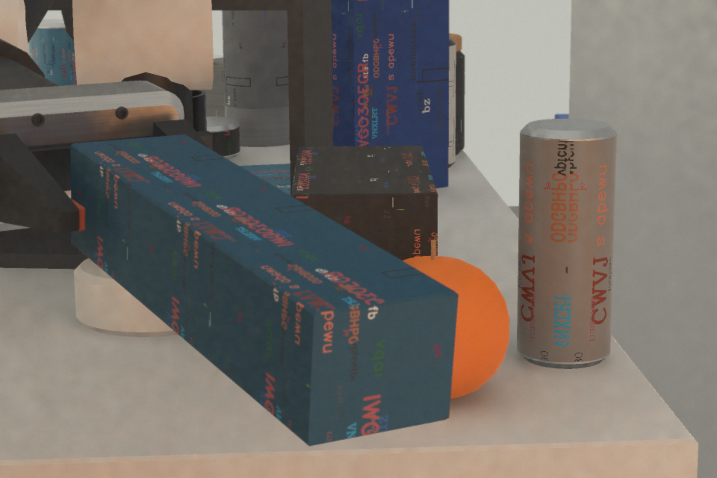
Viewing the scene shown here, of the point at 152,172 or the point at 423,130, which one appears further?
the point at 423,130

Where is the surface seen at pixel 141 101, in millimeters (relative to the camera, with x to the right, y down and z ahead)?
(-85, -54, 604)

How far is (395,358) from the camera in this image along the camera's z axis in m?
0.415

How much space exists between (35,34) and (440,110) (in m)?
0.534

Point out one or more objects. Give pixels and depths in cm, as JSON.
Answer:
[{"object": "can", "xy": [565, 242], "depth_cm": 83.9}]

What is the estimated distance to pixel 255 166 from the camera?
142.0cm

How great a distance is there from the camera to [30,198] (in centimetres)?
53.8

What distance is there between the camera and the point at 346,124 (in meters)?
1.323

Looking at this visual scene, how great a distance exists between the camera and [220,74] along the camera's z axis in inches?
68.14

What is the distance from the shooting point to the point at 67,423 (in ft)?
2.551

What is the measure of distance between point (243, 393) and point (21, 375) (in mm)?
130

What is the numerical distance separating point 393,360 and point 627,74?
5.886 ft

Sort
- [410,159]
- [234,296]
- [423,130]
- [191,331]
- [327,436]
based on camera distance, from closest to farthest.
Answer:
[327,436], [234,296], [191,331], [410,159], [423,130]

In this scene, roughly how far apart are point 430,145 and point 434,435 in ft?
2.070

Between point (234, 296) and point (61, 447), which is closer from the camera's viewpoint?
point (234, 296)

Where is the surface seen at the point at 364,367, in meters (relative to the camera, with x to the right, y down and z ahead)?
(0.002, 0.034, 0.410)

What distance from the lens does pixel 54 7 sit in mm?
1053

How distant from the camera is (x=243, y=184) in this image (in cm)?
51.0
